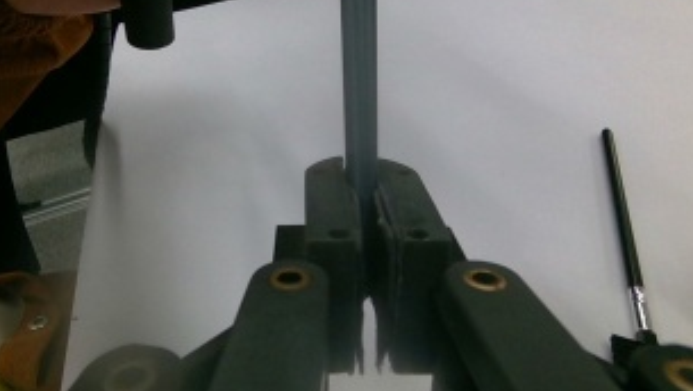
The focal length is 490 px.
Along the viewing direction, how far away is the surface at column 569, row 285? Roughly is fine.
~9 inches
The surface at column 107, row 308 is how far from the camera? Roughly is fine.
~9 inches
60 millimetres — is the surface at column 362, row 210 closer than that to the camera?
no
